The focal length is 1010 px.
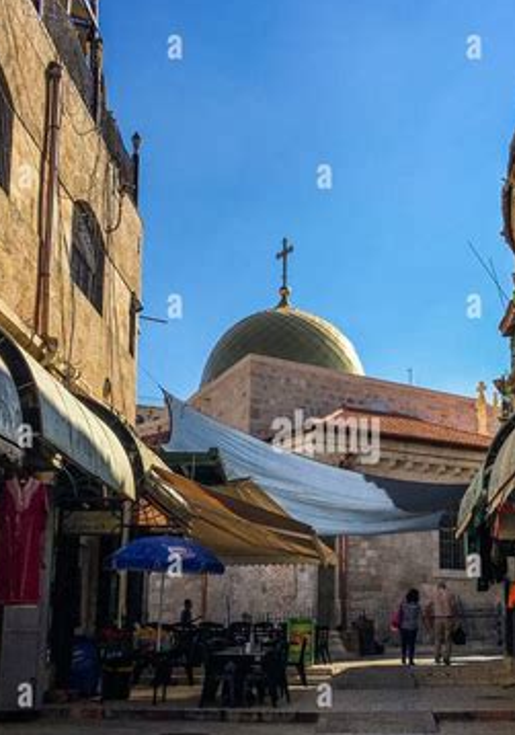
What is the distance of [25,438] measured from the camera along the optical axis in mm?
9861

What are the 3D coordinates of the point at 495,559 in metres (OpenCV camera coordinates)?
(4.43, 3.56, 18.41)

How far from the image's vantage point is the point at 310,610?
29.2 meters

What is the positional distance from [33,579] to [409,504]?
35.9 feet

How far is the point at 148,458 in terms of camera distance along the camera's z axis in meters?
16.4

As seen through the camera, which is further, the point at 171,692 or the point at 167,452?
the point at 167,452

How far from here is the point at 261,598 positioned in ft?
96.1

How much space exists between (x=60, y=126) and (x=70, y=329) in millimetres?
2841

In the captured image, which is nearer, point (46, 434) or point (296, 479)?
point (46, 434)

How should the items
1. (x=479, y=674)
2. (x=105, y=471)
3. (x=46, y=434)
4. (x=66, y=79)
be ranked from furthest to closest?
(x=479, y=674) → (x=66, y=79) → (x=105, y=471) → (x=46, y=434)

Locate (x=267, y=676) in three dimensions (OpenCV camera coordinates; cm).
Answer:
(13, 422, 1354)

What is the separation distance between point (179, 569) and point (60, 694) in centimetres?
249

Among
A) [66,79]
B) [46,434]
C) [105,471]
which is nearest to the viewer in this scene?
[46,434]

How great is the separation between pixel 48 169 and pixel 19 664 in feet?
22.0

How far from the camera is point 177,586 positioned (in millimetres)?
29856

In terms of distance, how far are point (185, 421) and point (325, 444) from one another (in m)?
14.3

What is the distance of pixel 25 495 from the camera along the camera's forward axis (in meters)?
11.7

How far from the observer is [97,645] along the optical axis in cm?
1491

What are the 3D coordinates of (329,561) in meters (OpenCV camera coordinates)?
(1.28, 3.47, 17.91)

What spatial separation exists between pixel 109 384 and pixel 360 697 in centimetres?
706

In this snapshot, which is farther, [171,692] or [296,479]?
[296,479]

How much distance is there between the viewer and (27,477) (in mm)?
11785

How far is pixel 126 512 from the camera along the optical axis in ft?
58.0
